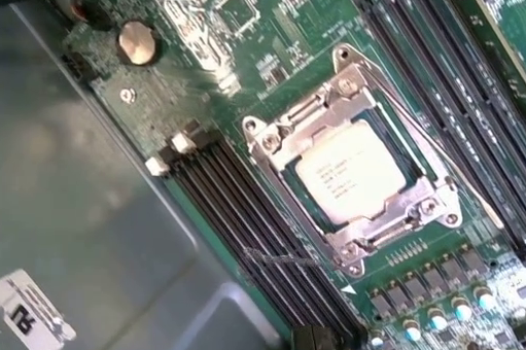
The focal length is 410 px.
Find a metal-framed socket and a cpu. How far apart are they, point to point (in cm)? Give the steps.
Metal-framed socket: at (263, 137), depth ≈ 20.4 cm
Cpu: at (353, 174), depth ≈ 19.7 cm
Offset across the image ≈ 4.8 cm
Depth offset = 20.4 − 19.7 = 0.7 cm
Total distance = √(offset across the image² + depth offset²) = √(4.8² + 0.7²) = 4.9 cm
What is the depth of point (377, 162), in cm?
19.2
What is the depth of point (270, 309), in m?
0.243
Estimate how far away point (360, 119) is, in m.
0.188
